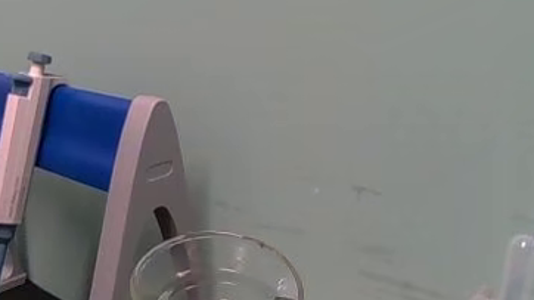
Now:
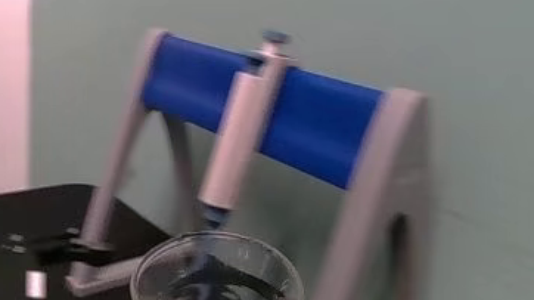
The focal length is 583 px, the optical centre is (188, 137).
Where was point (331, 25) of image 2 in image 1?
[106, 43]
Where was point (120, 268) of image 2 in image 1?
out of view
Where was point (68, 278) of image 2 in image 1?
out of view
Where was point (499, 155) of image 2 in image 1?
[246, 146]
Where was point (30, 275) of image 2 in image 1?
out of view
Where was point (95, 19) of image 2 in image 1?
out of view
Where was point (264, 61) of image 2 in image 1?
[31, 81]
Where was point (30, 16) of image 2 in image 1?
out of view
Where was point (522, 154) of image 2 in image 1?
[262, 143]
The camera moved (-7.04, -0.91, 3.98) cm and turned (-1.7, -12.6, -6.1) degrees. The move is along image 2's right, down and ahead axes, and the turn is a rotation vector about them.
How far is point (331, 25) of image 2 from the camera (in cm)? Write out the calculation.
In image 1: (106, 43)
Lens distortion: small
With the camera's turn undone = (106, 43) rotated by (1.7, 12.6, 6.1) degrees = (246, 24)
Disparity in x = 246 - 331 = -85 px
Pixels from centre = 246 - 188 = 58 px
Depth = (focal length × move right - pixels from centre × move ahead) / disparity = (583 × (-7.04) - 58 × 3.98) / (-85) = (-4104.32 - 230.84) / (-85) = -4335.16 / (-85) = 51.0 cm
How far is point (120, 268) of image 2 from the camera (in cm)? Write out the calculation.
In image 1: out of view, so can't triangulate
Depth by eye ≈ 62.7 cm
